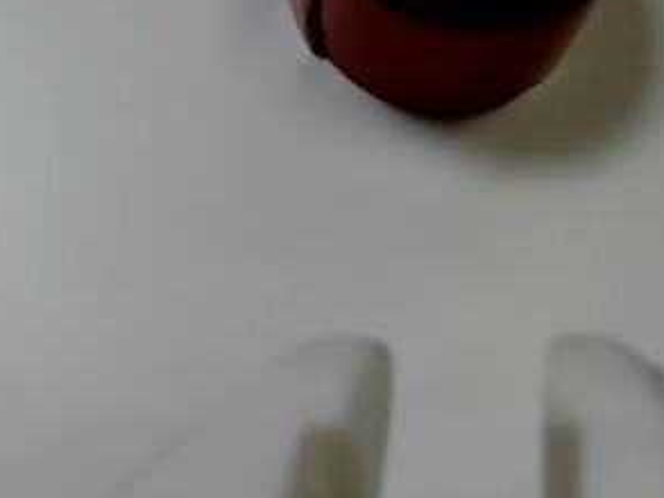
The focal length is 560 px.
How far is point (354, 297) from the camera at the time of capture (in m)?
0.216

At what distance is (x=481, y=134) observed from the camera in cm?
21.9

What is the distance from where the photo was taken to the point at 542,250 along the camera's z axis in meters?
0.211

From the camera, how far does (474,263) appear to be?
21.3 cm

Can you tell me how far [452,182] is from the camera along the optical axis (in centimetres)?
21.8

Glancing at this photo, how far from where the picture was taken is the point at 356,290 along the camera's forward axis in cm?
21.7

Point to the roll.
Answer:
[461, 59]
